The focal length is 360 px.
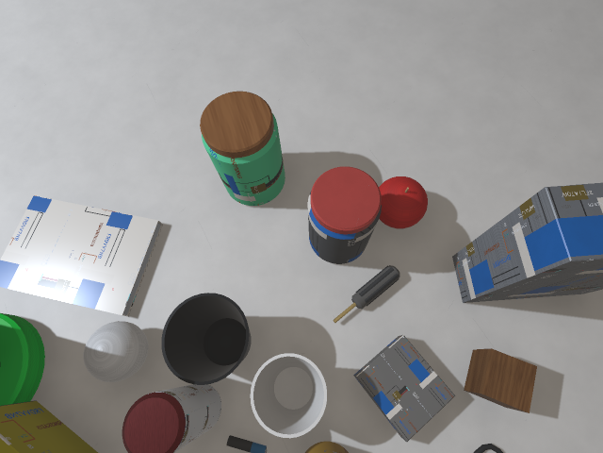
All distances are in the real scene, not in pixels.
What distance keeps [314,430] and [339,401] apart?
0.140 feet

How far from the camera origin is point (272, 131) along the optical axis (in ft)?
1.308

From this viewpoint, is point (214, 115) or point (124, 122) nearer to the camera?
point (214, 115)

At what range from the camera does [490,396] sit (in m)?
0.372

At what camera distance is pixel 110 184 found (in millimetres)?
529

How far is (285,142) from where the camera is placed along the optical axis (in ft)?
1.789

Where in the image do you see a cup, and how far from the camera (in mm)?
[205, 339], 444 mm

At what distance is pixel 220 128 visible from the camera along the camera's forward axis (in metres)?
0.389

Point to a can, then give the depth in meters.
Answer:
(171, 419), 0.297 meters

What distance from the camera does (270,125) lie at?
389 millimetres

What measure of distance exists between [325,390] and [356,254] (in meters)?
0.166

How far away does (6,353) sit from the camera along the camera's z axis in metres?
0.416

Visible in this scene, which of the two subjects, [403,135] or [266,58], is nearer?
[403,135]

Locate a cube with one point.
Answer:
[501, 378]

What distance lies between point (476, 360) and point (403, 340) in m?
0.088

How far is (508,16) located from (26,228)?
83.2 cm

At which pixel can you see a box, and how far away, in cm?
(538, 248), 29.7 cm

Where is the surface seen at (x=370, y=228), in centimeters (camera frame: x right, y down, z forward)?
(7.3, 0.2, 37.6)

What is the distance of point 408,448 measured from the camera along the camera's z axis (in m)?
0.400

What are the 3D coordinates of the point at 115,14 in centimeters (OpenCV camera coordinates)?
(-33.9, -38.6, 65.2)

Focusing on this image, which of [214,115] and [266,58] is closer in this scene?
[214,115]
